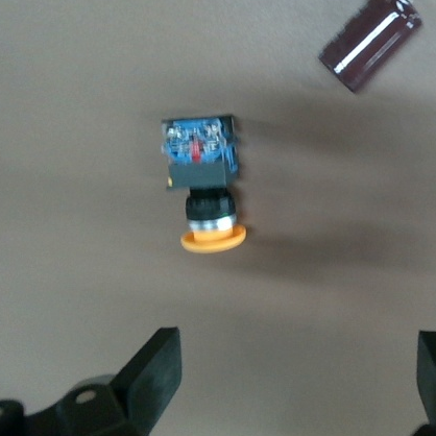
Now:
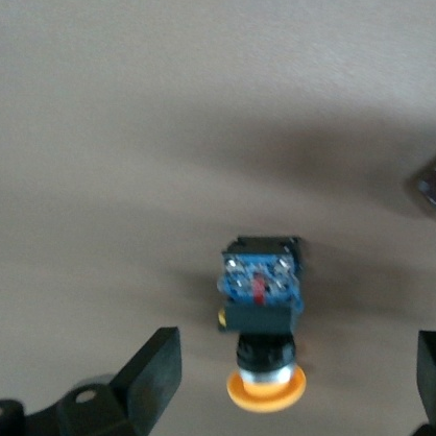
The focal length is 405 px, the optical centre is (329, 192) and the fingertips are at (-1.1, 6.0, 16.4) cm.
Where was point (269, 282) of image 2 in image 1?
[203, 144]
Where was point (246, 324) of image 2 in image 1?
[187, 180]
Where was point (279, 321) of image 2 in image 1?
[213, 175]
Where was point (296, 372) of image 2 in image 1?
[237, 226]
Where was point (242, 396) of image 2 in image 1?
[193, 244]
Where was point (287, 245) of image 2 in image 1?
[219, 117]
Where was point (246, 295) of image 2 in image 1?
[185, 156]
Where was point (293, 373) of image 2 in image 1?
[234, 225]
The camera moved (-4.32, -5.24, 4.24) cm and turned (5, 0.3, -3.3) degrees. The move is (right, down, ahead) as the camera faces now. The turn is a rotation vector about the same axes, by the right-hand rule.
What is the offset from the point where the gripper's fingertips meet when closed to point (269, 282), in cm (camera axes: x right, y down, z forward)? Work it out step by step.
In image 1: (203, 144)
Lens distortion: small
Without the rotation = (203, 144) rotated by (-5, -0.3, 3.3) degrees = (204, 172)
Disparity in y = 172 - 282 = -110 px
Pixels from centre = 172 - 192 = -20 px
Depth = (focal length × move down - pixels from centre × move ahead) / disparity = (405 × (-5.24) - (-20) × 4.24) / (-110) = (-2122.2 - (-84.8)) / (-110) = -2037.4 / (-110) = 18.5 cm
Right of the camera = (x - centre x) × depth / focal length = (269 - 329) × 18.5 / 405 = -2.7 cm
Down from the camera = (y - centre y) × depth / focal length = (282 - 192) × 18.5 / 405 = 4.1 cm
Offset = (right, down, depth) - fingertips = (-2.7, 4.1, 18.5) - (-1.1, 6.0, 16.4) = (-1.6, -1.9, 2.1) cm
Would the fingertips close on that exact spot? no
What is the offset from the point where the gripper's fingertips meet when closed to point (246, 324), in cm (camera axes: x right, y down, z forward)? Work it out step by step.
In image 1: (187, 180)
Lens distortion: small
Without the rotation = (187, 180) rotated by (-5, -0.3, 3.3) degrees = (184, 207)
Disparity in y = 207 - 324 = -117 px
Pixels from centre = 207 - 192 = 15 px
Depth = (focal length × move down - pixels from centre × move ahead) / disparity = (405 × (-5.24) - 15 × 4.24) / (-117) = (-2122.2 - 63.6) / (-117) = -2185.8 / (-117) = 18.7 cm
Right of the camera = (x - centre x) × depth / focal length = (246 - 329) × 18.7 / 405 = -3.8 cm
Down from the camera = (y - centre y) × depth / focal length = (324 - 192) × 18.7 / 405 = 6.1 cm
Offset = (right, down, depth) - fingertips = (-3.8, 6.1, 18.7) - (-1.1, 6.0, 16.4) = (-2.7, 0.1, 2.3) cm
Would the fingertips close on that exact spot? no
